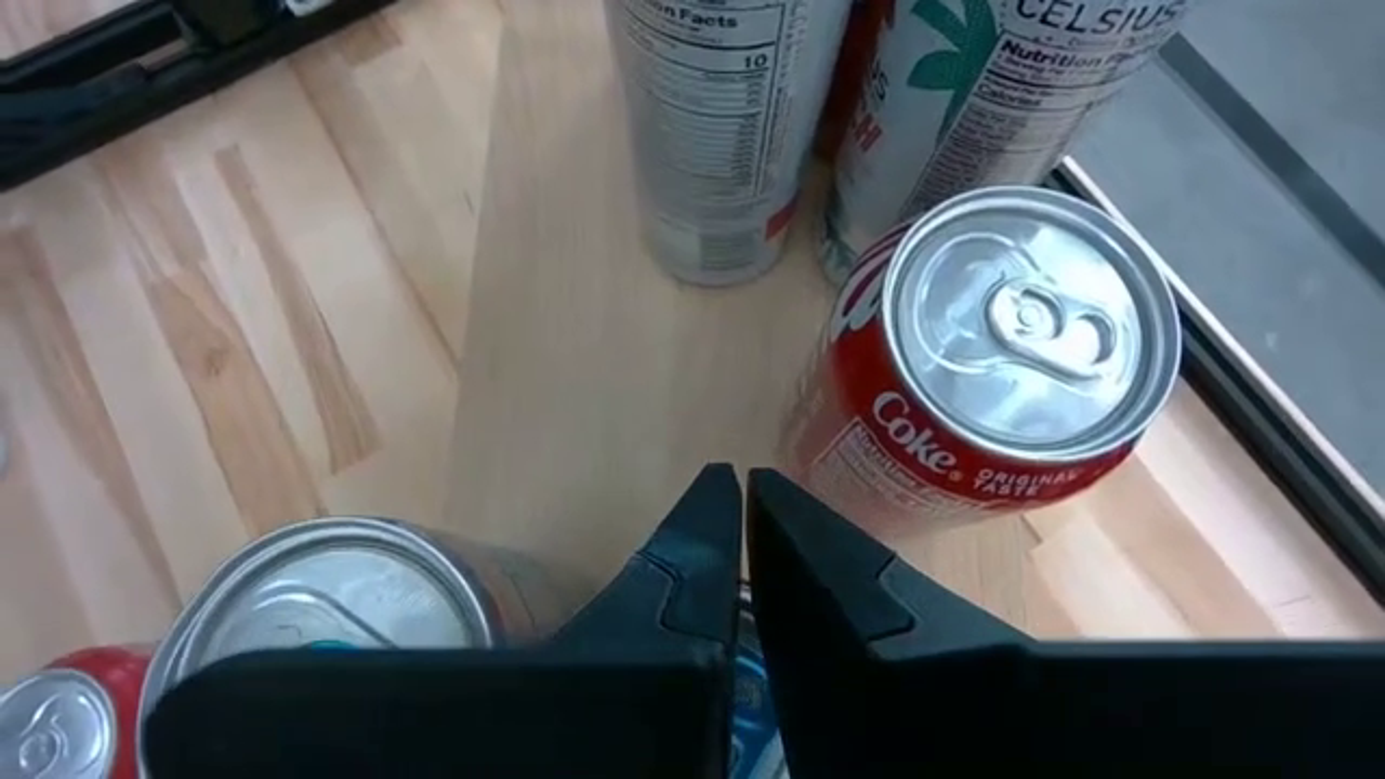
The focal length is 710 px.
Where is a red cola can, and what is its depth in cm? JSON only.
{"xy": [70, 710], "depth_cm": 24.8}
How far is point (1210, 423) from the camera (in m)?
0.395
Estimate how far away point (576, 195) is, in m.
0.275
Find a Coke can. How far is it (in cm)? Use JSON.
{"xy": [987, 379], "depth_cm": 12.6}
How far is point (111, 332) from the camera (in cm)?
41.9
